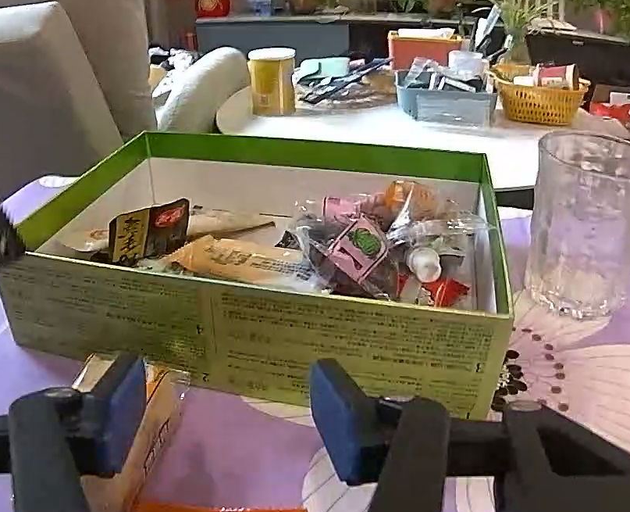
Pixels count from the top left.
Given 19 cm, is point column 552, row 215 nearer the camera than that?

No

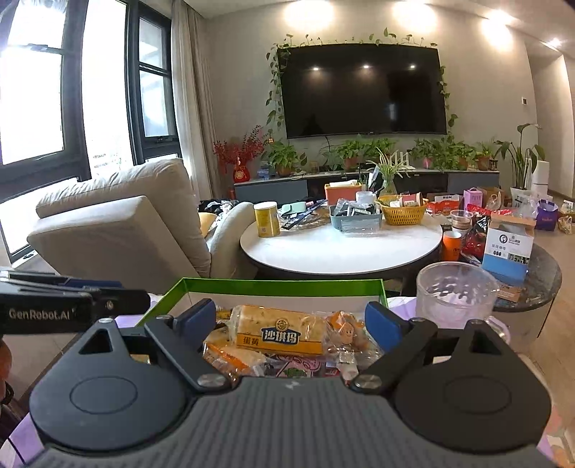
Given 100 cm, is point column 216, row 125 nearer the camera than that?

No

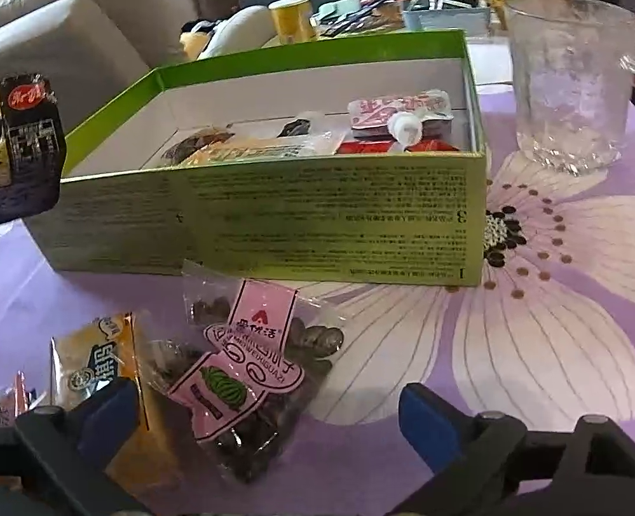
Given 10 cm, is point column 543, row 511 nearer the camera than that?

Yes

